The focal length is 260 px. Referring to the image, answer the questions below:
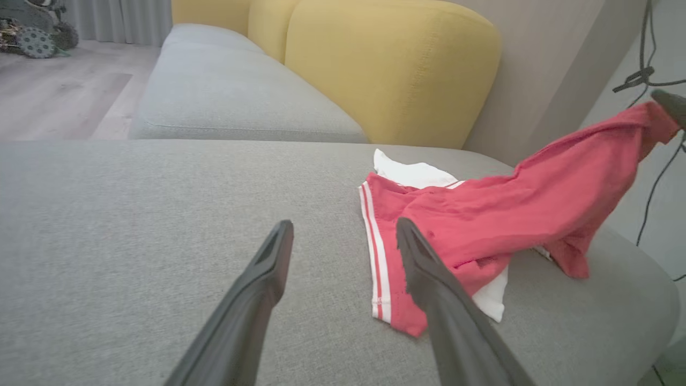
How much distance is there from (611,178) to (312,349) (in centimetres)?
34.0

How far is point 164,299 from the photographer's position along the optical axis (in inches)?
7.03

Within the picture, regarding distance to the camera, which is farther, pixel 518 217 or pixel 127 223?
pixel 518 217

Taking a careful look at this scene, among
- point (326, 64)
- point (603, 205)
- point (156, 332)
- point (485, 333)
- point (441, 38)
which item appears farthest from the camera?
point (326, 64)

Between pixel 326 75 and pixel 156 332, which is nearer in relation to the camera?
pixel 156 332

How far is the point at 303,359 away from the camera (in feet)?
0.566

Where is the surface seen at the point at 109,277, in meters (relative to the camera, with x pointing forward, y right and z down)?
(0.181, -0.167, 0.052)

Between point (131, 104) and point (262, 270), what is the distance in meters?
1.781

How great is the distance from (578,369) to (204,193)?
0.403 metres

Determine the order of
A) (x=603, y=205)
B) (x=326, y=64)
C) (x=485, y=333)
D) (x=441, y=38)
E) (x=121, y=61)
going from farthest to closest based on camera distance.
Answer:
(x=121, y=61) → (x=326, y=64) → (x=441, y=38) → (x=603, y=205) → (x=485, y=333)

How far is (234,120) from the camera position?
0.570 metres

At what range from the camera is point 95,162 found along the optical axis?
11.46 inches

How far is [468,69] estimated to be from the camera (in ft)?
2.212

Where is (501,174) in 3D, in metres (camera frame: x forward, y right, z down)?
(0.557, 0.340, -0.065)

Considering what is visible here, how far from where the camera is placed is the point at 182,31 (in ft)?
5.149

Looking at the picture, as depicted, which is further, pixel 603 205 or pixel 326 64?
pixel 326 64

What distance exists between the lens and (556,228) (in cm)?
25.4

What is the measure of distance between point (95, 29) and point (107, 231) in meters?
3.631

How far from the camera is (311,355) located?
176 mm

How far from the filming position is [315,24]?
42.75 inches

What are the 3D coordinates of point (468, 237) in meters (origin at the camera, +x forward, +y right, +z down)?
(0.258, 0.123, 0.032)

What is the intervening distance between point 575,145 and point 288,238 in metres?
0.350

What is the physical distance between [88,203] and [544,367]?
0.435 meters
